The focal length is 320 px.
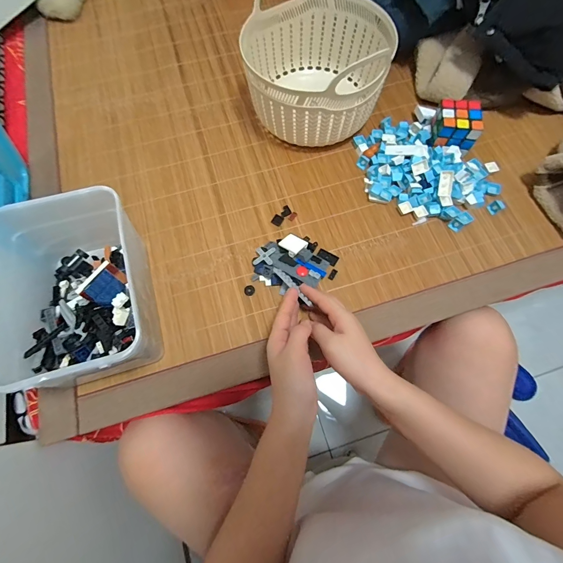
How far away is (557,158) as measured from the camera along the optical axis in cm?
45.8

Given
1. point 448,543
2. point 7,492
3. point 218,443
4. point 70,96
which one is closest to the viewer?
point 448,543

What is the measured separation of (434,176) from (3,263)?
23.59 inches

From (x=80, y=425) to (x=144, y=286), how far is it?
0.19 m

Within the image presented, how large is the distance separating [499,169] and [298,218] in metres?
0.33

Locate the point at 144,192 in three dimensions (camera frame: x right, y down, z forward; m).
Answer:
(-0.227, -0.148, 0.529)

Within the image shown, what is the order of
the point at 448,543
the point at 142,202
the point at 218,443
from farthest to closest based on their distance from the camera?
the point at 142,202 > the point at 218,443 > the point at 448,543

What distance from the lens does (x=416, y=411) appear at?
1.087ft

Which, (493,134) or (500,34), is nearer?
(500,34)

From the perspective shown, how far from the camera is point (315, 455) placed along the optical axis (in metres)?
0.83

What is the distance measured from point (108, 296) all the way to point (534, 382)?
1039mm

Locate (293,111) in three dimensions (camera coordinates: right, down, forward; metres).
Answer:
(0.018, -0.249, 0.466)

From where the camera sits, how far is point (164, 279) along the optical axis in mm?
473

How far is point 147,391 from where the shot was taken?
0.41 metres

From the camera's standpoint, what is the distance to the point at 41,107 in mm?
588

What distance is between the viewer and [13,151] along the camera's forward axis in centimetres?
49.7

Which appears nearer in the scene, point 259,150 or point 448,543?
point 448,543

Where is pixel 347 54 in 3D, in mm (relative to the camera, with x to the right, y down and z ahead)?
(121, -413, 579)

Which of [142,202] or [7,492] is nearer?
[7,492]

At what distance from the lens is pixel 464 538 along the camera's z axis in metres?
0.23

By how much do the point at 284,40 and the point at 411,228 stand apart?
404 millimetres

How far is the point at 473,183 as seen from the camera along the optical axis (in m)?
0.52

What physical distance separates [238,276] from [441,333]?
0.31 metres
